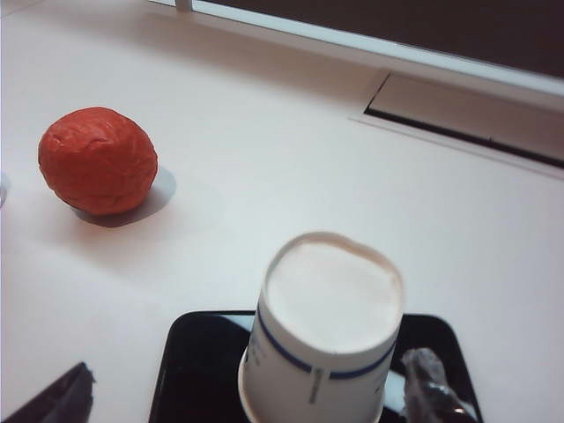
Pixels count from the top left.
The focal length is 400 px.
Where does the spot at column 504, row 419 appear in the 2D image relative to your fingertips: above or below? below
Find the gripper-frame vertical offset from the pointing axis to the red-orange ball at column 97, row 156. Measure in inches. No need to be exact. 1 down
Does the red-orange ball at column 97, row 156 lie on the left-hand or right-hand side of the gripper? left
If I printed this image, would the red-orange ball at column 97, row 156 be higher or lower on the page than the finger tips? higher
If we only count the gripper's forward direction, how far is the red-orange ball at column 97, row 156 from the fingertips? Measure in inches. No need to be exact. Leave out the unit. 7
